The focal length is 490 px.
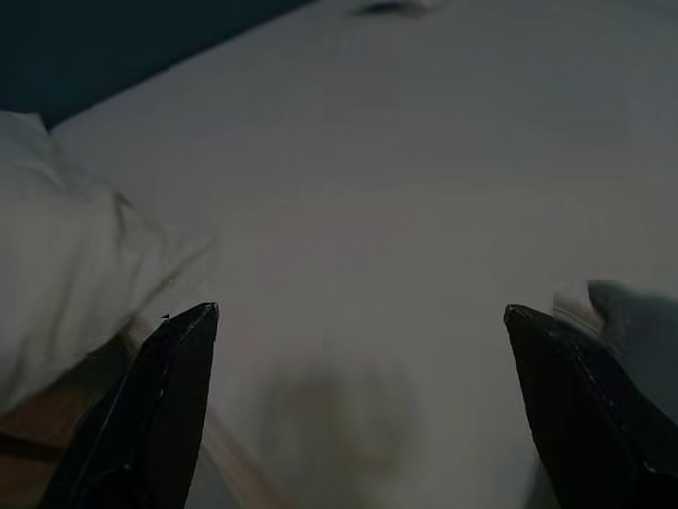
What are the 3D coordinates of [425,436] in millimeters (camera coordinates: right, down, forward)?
(56, 117, 314)

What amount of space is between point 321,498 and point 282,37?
0.728 m

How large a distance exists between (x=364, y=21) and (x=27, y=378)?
70.8 cm

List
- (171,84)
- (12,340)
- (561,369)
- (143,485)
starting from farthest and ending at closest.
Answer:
1. (171,84)
2. (12,340)
3. (561,369)
4. (143,485)

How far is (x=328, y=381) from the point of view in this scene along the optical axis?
0.345m

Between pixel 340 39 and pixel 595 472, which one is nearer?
pixel 595 472

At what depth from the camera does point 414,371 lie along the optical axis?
0.347m

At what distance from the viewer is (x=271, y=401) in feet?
1.100

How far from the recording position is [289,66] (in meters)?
0.773

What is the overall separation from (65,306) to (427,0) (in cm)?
72.9

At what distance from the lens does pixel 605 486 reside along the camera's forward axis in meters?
0.075

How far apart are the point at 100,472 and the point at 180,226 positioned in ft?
1.334

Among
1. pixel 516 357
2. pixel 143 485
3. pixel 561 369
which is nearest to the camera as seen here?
pixel 143 485

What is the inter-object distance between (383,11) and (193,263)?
0.608 metres

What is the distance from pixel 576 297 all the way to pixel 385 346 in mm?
149

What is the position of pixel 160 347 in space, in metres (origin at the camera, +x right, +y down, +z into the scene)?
(-0.033, 0.017, 0.087)

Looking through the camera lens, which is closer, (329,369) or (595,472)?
(595,472)

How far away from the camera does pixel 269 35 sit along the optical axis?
810mm

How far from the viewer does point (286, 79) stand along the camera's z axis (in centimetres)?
75.9

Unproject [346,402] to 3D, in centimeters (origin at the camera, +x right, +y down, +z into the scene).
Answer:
(0.5, 10.2, 33.4)

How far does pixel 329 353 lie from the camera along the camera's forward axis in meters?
0.362

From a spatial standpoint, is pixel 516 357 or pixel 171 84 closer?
pixel 516 357

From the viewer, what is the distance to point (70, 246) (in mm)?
394
